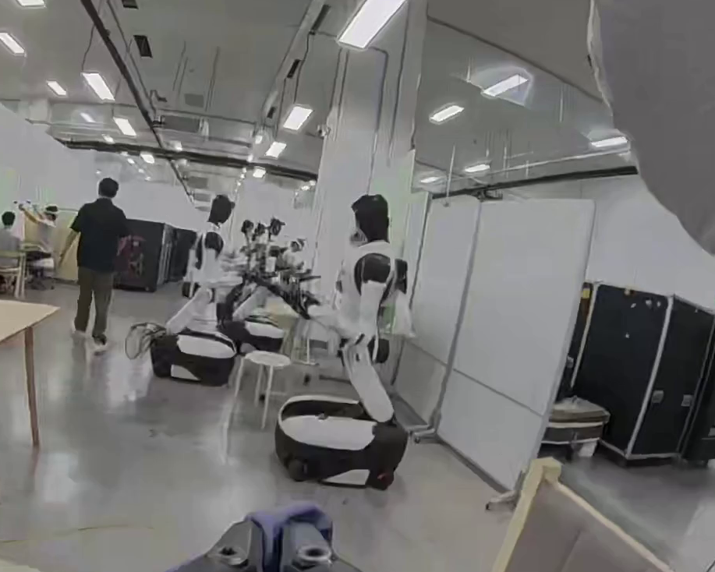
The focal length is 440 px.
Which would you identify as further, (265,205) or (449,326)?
(265,205)

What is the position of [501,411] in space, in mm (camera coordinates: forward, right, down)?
(2575, 904, 737)

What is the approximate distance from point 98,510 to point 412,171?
9.620ft

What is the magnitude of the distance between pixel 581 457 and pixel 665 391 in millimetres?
925

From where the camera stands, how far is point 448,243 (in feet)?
11.271

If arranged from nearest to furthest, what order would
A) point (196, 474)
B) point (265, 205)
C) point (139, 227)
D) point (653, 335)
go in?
point (196, 474), point (653, 335), point (139, 227), point (265, 205)

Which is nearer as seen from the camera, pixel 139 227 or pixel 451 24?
pixel 451 24

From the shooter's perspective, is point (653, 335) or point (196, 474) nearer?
point (196, 474)

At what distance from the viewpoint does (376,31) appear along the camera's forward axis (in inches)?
147.86

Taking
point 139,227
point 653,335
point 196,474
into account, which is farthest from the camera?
point 139,227

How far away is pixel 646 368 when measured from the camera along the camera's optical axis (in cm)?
316.3

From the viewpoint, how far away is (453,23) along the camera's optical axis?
582.2 centimetres

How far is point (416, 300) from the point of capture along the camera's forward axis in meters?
3.763

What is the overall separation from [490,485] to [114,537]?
2.156 meters

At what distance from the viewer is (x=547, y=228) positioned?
2.482 metres

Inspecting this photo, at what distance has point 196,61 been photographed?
7.360 meters

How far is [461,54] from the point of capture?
6.515 meters

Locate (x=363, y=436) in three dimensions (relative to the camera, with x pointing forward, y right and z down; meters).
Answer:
(2.159, 0.045, 0.759)

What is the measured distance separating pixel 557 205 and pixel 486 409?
4.335 feet

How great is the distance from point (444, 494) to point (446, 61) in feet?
21.630

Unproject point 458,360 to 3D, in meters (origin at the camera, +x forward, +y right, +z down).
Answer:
(3.059, 0.722, 0.507)

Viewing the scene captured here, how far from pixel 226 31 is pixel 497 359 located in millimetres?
6720

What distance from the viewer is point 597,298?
3.869 meters
